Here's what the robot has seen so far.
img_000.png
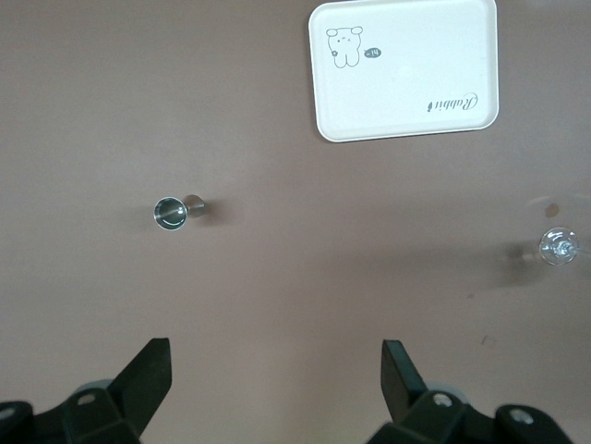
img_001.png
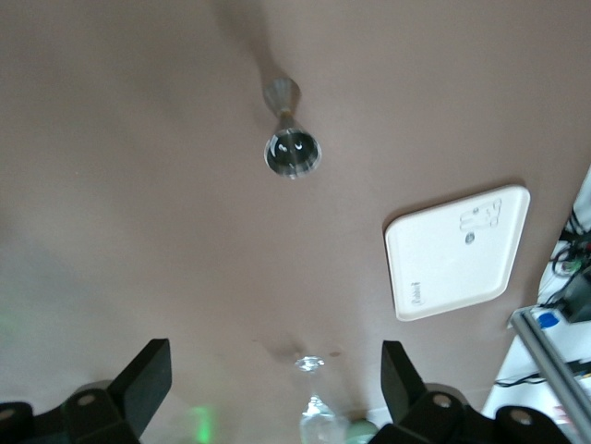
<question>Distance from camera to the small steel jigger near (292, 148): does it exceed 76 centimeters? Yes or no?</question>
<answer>no</answer>
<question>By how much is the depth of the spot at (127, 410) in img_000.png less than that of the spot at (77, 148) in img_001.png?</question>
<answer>28.2 centimeters</answer>
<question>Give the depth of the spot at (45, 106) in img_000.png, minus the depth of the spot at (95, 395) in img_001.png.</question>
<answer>49.0 centimeters</answer>
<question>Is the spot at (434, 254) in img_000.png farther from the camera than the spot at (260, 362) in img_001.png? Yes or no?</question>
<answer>no</answer>
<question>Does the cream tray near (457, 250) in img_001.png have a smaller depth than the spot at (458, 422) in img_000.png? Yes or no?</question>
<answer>no</answer>
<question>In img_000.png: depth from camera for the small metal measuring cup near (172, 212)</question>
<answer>about 51.8 centimeters</answer>
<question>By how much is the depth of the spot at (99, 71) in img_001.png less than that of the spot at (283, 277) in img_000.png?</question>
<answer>29.4 centimeters</answer>
